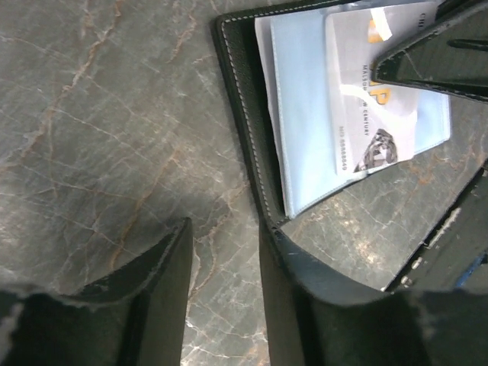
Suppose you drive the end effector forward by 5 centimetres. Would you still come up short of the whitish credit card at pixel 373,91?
Yes

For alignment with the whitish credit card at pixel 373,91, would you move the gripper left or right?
The whitish credit card at pixel 373,91? right.

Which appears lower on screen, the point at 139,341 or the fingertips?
The point at 139,341 is lower in the 2D image.

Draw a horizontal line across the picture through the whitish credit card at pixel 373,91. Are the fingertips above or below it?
The fingertips appear below the whitish credit card at pixel 373,91 in the picture.

